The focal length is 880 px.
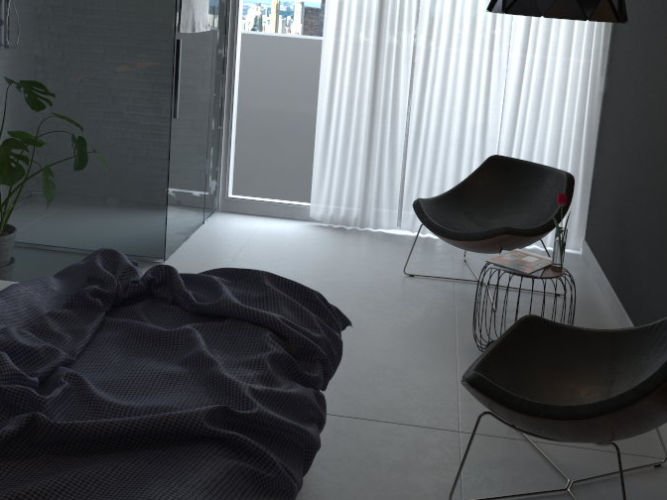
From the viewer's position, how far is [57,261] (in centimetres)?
493

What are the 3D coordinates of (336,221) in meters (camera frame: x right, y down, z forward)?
(0.02, -0.20, 6.01)

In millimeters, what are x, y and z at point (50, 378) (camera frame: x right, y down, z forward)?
(-778, 349, 2466)

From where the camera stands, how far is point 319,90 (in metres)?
5.78

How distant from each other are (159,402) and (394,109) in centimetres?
372

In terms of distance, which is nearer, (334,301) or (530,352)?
(530,352)

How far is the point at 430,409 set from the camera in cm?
360

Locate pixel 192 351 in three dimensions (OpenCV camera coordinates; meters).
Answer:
(-0.41, 0.29, 2.58)

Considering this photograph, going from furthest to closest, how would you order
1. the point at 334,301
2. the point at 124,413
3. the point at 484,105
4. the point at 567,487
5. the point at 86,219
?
the point at 484,105, the point at 86,219, the point at 334,301, the point at 567,487, the point at 124,413

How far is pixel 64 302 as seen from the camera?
292cm

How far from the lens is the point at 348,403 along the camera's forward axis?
360cm

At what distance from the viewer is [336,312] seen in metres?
3.23

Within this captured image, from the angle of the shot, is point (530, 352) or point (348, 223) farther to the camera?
point (348, 223)

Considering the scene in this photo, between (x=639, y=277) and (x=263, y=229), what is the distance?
2.48 metres

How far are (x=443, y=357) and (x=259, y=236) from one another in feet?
6.40

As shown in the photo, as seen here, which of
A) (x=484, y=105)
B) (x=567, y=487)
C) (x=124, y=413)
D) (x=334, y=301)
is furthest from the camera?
(x=484, y=105)

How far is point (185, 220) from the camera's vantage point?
538 cm

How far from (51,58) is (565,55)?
3148 mm

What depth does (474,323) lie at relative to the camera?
4.24 metres

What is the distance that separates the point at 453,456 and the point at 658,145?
188cm

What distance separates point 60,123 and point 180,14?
0.93 meters

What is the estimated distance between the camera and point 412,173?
230 inches

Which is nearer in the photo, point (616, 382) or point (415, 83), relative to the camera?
point (616, 382)
